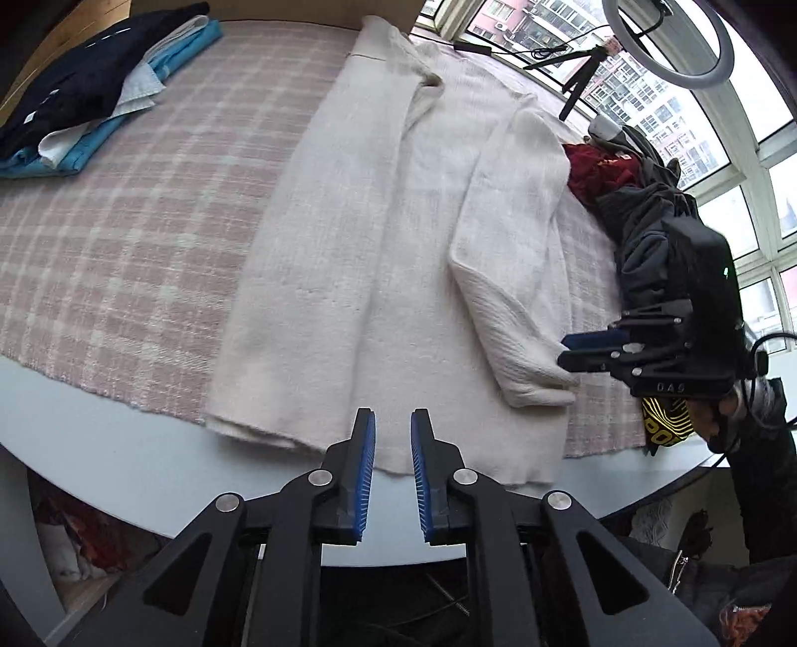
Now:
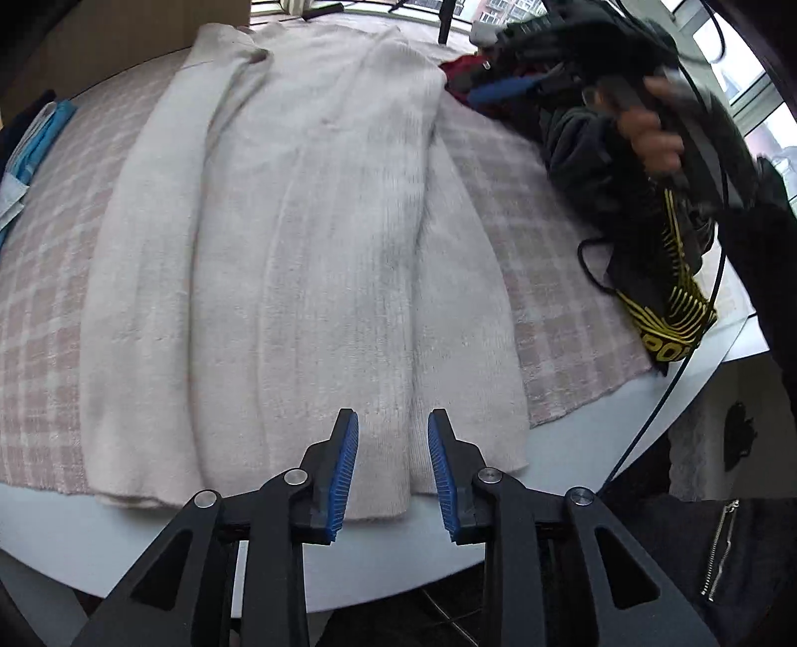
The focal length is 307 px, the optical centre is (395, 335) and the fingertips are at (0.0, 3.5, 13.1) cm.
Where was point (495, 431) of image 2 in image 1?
[539, 453]
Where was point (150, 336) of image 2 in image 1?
[339, 301]
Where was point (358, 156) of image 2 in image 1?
[505, 218]
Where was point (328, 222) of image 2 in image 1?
[482, 266]
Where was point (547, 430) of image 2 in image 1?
[570, 463]
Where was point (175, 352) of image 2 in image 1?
[358, 323]
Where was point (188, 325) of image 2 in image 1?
[368, 304]
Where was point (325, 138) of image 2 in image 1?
[482, 190]
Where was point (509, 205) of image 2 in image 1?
[586, 291]
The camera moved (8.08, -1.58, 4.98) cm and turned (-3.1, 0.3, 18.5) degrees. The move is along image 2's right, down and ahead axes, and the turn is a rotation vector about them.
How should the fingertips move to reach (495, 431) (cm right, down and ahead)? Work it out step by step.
In image 1: (539, 453)
Lens distortion: too large to triangulate
Estimated depth ≈ 16.1 cm
Right of the camera ≈ 5.7 cm
Down from the camera ≈ 5.5 cm
Offset = (right, down, depth) - fingertips = (5.7, 5.5, 16.1) - (0.0, 3.5, 13.1) = (5.7, 2.0, 3.0) cm
If I closed now, would that point be between the fingertips? no
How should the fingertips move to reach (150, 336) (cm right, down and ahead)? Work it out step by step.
In image 1: (339, 301)
Lens distortion: too large to triangulate
Estimated depth ≈ 11.6 cm
Right of the camera ≈ -12.1 cm
Down from the camera ≈ 0.1 cm
Offset = (right, down, depth) - fingertips = (-12.1, 0.1, 11.6) - (0.0, 3.5, 13.1) = (-12.1, -3.4, -1.5) cm
If I closed now, would that point be between the fingertips? no
